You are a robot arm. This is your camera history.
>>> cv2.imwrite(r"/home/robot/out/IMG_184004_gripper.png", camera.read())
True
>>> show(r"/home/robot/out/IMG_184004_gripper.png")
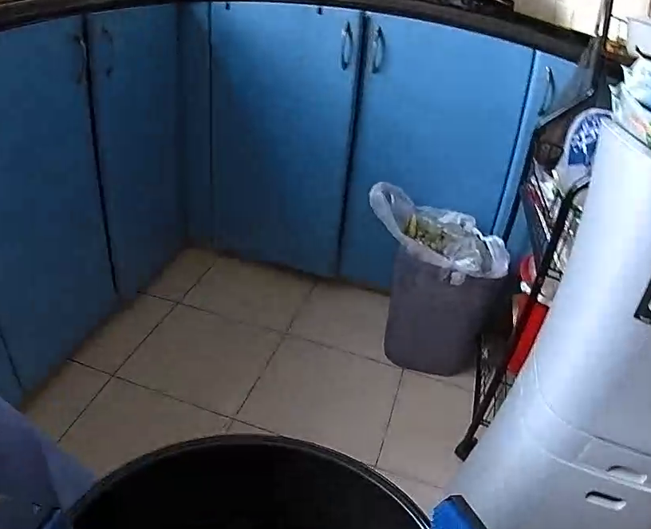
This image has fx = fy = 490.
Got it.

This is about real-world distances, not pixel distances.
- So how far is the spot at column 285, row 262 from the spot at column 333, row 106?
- 18.5 inches
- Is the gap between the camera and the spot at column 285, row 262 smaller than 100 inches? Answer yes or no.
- yes
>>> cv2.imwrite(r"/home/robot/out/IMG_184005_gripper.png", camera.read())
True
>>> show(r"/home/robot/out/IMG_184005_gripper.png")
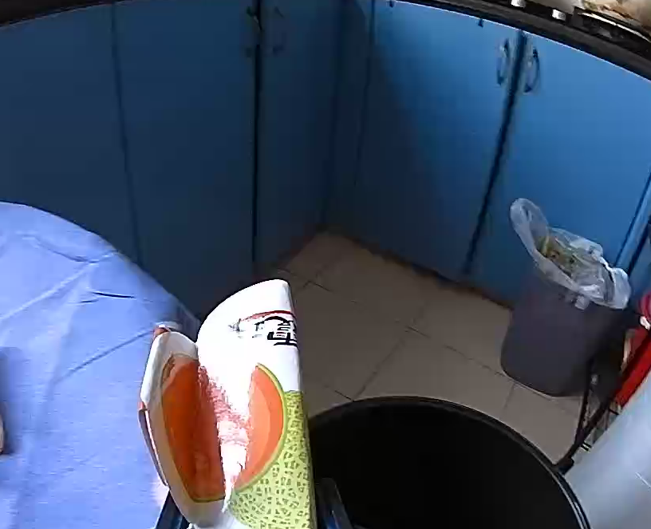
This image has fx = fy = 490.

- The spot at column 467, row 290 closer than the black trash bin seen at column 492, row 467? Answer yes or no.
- no
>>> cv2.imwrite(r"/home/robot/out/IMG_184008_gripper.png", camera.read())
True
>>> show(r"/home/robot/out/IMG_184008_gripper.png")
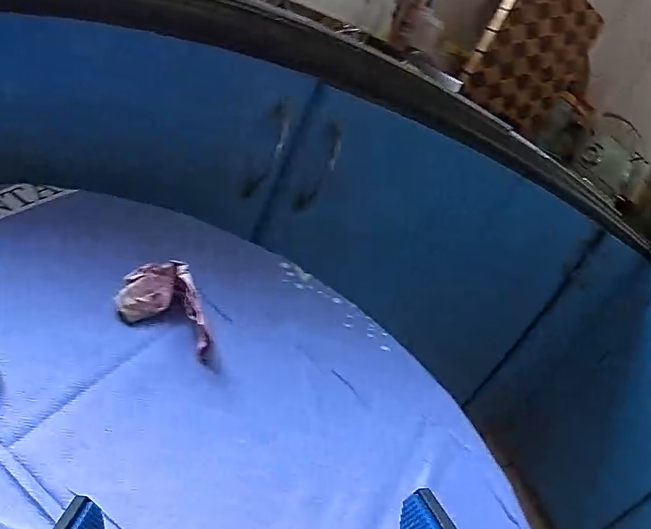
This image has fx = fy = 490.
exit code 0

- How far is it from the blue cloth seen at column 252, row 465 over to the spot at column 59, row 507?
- 4.0 inches
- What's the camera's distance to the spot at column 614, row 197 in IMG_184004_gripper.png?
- 17.8 inches
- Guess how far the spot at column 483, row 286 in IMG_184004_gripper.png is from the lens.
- 38.8 inches
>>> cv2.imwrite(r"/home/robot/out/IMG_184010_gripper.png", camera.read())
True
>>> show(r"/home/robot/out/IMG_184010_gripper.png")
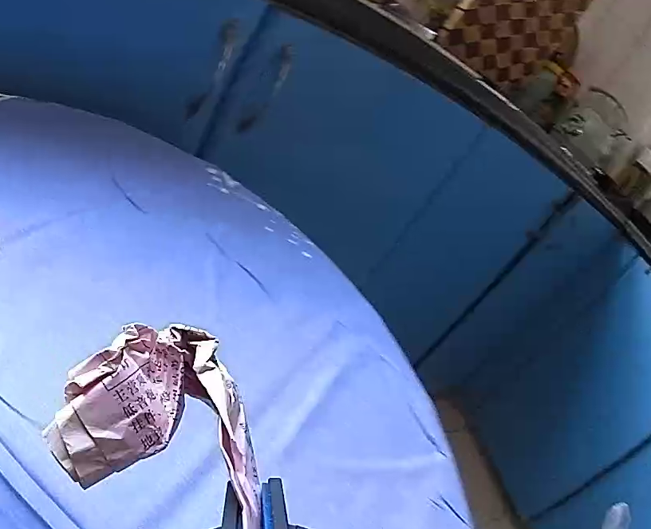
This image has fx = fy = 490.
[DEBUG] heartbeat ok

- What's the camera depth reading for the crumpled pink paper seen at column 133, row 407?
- 4.4 inches
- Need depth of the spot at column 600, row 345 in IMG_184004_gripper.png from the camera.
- 18.9 inches
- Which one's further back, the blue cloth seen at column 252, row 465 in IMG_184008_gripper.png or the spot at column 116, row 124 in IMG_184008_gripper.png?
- the spot at column 116, row 124 in IMG_184008_gripper.png
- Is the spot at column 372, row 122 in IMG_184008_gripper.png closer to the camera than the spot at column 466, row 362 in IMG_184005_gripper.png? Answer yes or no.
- yes
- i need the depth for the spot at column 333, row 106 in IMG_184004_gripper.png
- 44.3 inches
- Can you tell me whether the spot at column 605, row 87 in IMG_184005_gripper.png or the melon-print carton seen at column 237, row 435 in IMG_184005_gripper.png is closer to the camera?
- the melon-print carton seen at column 237, row 435 in IMG_184005_gripper.png
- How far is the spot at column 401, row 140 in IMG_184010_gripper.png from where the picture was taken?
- 25.2 inches
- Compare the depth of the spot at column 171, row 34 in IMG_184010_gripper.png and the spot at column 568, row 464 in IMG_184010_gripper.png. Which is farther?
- the spot at column 568, row 464 in IMG_184010_gripper.png
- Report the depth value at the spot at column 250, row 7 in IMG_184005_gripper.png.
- 34.9 inches
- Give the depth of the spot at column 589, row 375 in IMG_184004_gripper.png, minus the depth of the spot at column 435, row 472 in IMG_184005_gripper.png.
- 6.8 inches
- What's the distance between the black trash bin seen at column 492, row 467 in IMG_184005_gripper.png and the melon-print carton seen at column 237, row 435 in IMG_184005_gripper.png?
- 10.3 inches
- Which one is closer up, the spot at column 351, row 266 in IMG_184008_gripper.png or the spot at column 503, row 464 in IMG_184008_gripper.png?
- the spot at column 351, row 266 in IMG_184008_gripper.png
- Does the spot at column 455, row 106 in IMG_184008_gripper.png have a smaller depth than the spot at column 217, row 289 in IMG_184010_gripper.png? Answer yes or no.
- no
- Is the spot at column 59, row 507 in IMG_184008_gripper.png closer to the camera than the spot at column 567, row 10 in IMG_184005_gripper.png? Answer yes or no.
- yes
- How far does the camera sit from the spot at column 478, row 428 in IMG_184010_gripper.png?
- 54.0 inches
